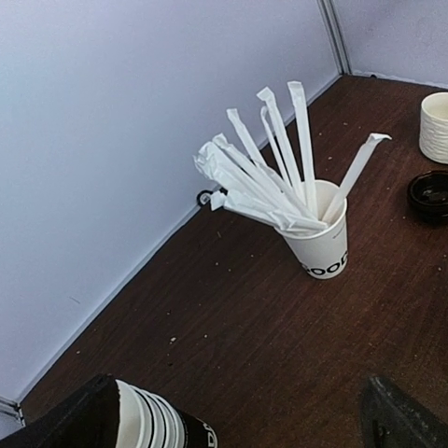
L/R offset from the fingertips to the black lid (centimetres; use signs: + is right): 28.1
forward reach from fingertips to the black lid (centimetres): 31.3
